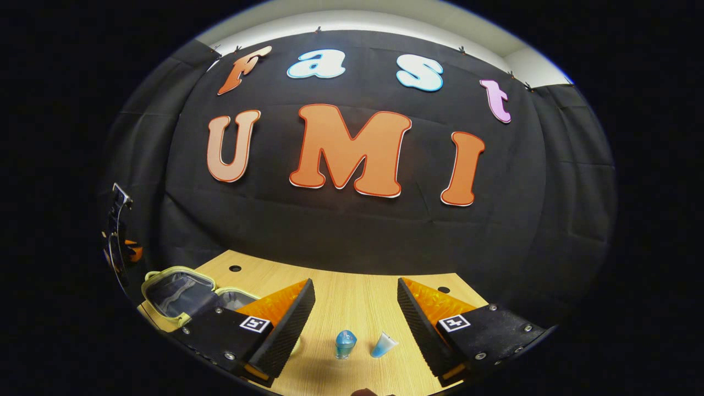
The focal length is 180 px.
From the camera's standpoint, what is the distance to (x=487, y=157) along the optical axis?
51.7 centimetres

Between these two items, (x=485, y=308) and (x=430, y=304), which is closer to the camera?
(x=485, y=308)

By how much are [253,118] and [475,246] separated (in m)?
1.04

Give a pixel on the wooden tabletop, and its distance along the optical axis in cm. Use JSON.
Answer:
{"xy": [352, 297], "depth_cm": 52.5}

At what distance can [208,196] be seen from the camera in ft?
1.83

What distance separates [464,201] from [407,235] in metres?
0.26

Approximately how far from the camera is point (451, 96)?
18.32 inches

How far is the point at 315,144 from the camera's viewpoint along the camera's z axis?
1.682 ft

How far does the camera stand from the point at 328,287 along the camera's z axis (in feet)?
1.85

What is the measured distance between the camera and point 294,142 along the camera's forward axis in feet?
1.69

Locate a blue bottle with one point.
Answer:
(345,344)

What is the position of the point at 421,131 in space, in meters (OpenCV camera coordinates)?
(0.211, -0.264, 0.503)

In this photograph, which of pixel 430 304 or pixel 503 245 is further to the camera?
pixel 503 245

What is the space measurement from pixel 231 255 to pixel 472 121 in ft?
3.83

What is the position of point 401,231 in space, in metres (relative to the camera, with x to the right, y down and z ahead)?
(0.159, 0.111, 0.601)

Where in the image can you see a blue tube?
[383, 345]

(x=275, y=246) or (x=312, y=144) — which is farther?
(x=275, y=246)

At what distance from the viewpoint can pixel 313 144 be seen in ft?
1.68

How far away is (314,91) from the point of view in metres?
0.48

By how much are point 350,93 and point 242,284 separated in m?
0.82
